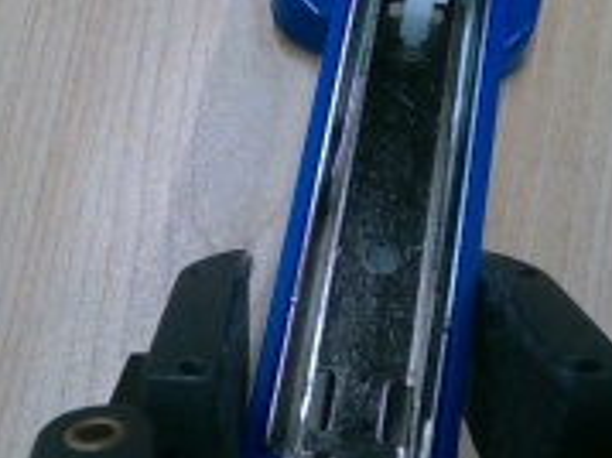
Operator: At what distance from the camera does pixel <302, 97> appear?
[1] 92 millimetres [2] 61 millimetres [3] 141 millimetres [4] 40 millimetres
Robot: [3]
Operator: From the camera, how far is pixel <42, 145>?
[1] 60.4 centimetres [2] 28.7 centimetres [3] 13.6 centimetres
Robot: [3]
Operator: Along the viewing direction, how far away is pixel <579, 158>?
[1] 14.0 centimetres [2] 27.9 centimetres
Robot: [1]
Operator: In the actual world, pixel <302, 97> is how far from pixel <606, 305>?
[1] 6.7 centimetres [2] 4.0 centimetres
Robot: [1]
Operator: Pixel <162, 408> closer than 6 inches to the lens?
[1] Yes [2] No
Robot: [1]
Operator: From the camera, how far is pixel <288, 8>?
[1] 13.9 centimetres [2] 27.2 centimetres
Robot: [1]
